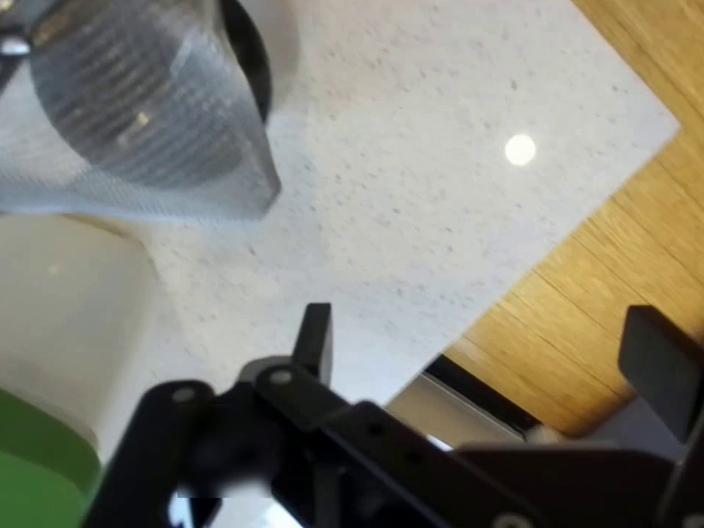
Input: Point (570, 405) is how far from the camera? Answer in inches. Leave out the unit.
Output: 66.5
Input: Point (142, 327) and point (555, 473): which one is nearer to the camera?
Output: point (555, 473)
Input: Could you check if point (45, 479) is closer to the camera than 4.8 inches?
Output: no
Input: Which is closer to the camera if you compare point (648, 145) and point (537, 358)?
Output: point (648, 145)
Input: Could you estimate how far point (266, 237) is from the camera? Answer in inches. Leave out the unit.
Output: 15.3
